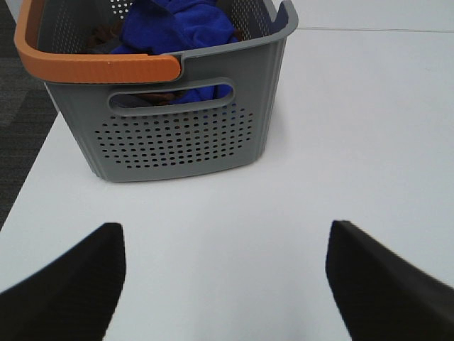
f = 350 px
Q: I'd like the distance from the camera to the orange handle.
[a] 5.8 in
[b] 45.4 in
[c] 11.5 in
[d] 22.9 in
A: [c] 11.5 in
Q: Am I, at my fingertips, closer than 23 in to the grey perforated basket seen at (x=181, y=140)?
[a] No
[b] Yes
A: [b] Yes
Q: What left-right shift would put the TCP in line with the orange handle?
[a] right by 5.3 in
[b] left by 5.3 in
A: [b] left by 5.3 in
